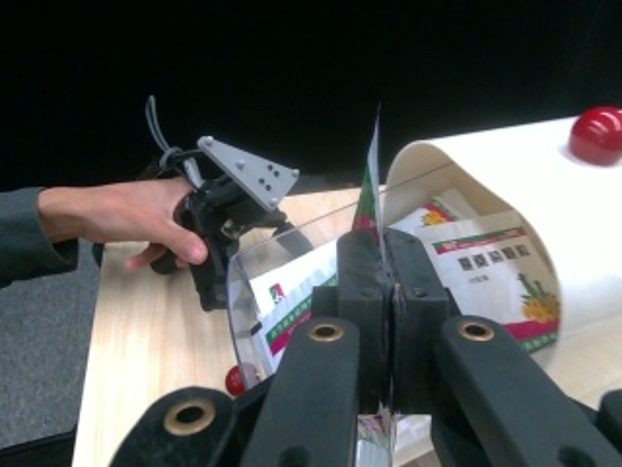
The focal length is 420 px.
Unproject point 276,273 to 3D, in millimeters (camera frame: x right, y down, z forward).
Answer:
(-19, 23, 250)

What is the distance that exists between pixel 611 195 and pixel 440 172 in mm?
96

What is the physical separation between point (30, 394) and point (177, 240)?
88.7cm

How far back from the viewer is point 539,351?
0.186 meters

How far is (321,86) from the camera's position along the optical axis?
81.5 centimetres

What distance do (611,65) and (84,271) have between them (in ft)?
4.994

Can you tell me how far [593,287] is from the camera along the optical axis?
149 mm

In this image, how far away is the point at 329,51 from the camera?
0.778m

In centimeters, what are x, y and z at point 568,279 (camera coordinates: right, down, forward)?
(9.2, 1.6, 14.4)

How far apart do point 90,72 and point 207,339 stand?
548 mm

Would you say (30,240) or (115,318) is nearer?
(30,240)

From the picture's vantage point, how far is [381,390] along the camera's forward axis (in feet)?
0.269

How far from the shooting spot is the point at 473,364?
0.061 meters

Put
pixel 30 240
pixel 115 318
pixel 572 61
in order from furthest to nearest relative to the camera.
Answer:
pixel 572 61 → pixel 115 318 → pixel 30 240

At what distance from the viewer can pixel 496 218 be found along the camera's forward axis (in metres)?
0.225

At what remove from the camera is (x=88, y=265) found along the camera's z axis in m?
1.261

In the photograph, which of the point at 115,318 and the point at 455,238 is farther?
the point at 115,318

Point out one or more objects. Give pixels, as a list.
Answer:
- thin packet (372, 176)
